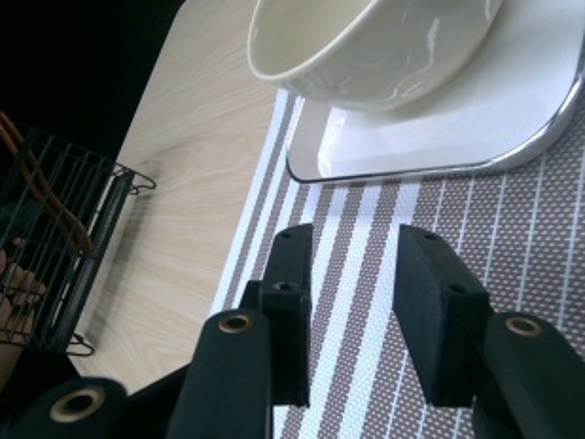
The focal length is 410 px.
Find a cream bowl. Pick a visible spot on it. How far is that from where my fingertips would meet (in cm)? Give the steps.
Where the fingertips would meet: at (346, 251), depth ≈ 11.2 cm
Cream bowl: at (360, 53), depth ≈ 14.2 cm
Forward = object depth − fingertip depth = 14.2 − 11.2 = 3.0 cm
Right of the fingertips ≈ 0.7 cm
Down from the fingertips ≈ -6.6 cm
Distance = √(forward² + right² + down²) = √(3.0² + 0.7² + (-6.6)²) = 7.3 cm
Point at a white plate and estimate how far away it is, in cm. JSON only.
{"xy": [489, 122], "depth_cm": 16.2}
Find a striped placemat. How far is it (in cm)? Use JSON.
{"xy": [580, 231], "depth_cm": 12.6}
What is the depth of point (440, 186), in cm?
17.3
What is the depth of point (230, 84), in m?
0.41
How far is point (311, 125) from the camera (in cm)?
24.3
